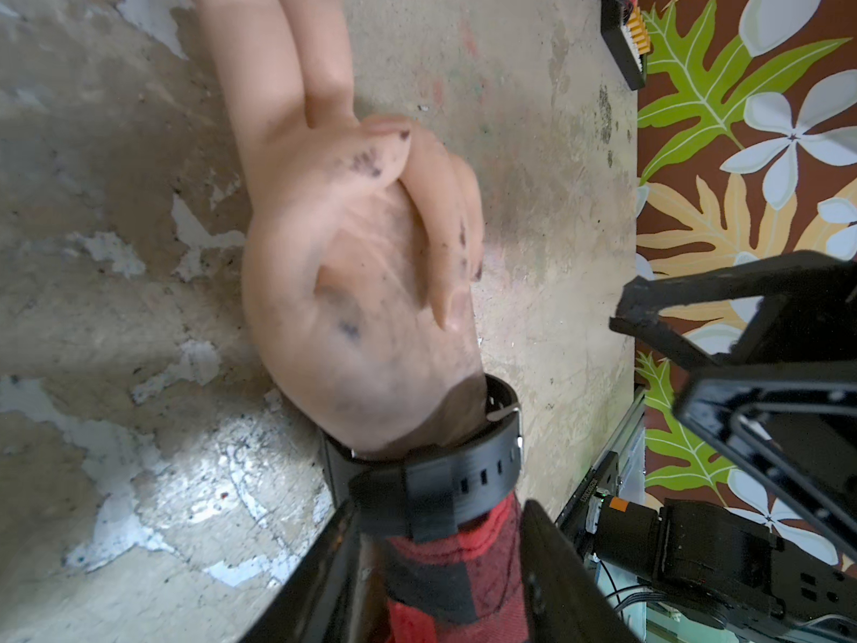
What left/right and up/down correction puts the black rubbery-strapped watch near [424, 494] dead ahead of the jaws, in centimeters?
Left: 0.5 centimetres, then up: 0.1 centimetres
How much further along its pointing direction must the tool tip go to reach the level of the black rubbery-strapped watch near [424, 494], in centimeters?
0.8 centimetres
